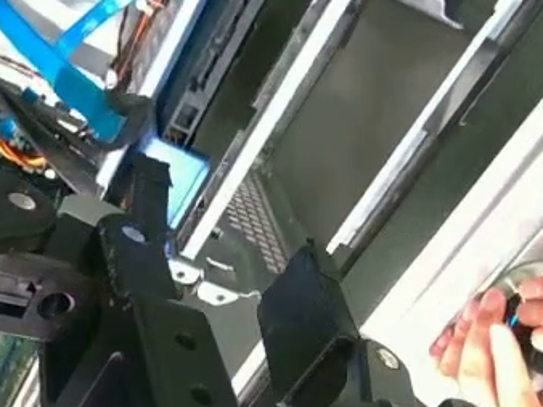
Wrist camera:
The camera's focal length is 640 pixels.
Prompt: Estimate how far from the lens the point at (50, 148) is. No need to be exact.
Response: The point at (50, 148) sits about 277 mm away.

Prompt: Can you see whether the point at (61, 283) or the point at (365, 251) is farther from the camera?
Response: That's the point at (365, 251).

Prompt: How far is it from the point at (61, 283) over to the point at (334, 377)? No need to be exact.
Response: I'd say 54 mm.

